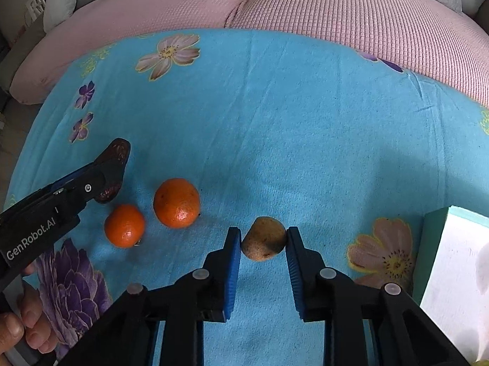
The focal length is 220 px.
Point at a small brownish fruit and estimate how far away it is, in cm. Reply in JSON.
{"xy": [264, 240], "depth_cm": 11.0}
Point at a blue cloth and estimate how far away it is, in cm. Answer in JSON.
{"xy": [313, 135], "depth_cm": 16.6}
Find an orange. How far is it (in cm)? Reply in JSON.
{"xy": [176, 199], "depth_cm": 13.6}
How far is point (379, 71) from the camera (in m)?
0.18
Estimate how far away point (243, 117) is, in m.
0.17
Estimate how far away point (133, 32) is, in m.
0.29
